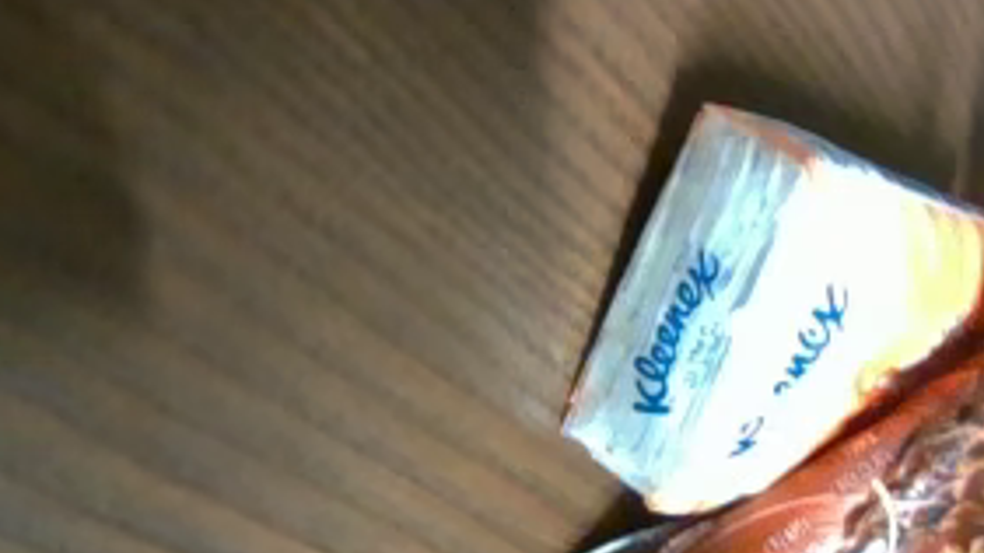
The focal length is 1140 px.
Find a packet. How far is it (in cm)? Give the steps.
Position in the image: (814, 274)
Opposite edges: (741, 495), (885, 176)
Size in the image = sqrt((885 - 741)^2 + (495 - 176)^2) = 350 px
Real size: about 4.9 cm
Depth = focal length * real size / size in the image = 1140 * 4.9 / 350 = 16.0 cm
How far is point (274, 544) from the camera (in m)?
0.15
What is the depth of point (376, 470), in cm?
15.7
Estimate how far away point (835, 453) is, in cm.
17.1
